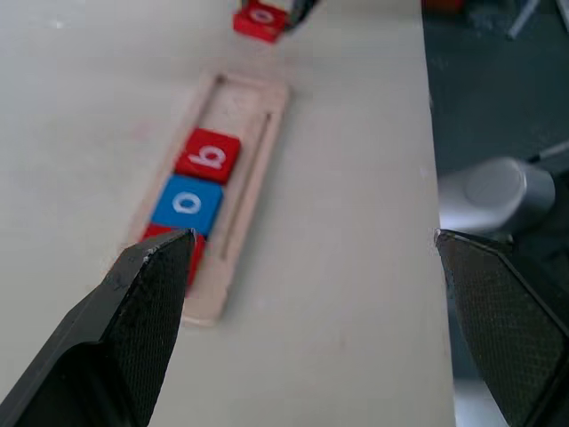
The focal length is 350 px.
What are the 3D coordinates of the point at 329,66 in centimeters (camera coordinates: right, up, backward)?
(3.4, 11.2, -26.4)

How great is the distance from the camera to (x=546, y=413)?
0.203 ft

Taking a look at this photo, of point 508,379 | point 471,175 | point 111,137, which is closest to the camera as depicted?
point 508,379

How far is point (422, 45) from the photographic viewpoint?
290mm

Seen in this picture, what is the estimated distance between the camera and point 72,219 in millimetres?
189

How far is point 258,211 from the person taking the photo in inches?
7.91

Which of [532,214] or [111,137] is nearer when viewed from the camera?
[111,137]

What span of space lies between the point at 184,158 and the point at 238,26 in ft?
0.450

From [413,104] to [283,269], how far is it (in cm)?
15.9

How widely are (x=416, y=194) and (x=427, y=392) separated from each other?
0.362ft

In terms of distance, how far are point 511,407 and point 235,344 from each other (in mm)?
120

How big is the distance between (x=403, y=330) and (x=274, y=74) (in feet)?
0.626

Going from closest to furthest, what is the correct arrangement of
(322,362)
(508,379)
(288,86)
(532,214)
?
(508,379), (322,362), (288,86), (532,214)

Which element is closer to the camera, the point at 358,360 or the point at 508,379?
the point at 508,379

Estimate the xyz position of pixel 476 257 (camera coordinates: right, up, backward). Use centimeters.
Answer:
(4.5, -1.0, -8.2)

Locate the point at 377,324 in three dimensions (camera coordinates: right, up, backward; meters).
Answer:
(0.046, -0.054, -0.175)

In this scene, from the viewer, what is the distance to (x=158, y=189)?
199 mm

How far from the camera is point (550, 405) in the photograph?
61mm

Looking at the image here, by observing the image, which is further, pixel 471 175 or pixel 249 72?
pixel 471 175

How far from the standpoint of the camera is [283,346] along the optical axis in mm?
167

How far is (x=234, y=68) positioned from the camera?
0.254 metres

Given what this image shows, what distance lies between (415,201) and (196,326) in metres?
0.143

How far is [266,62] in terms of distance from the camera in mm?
260
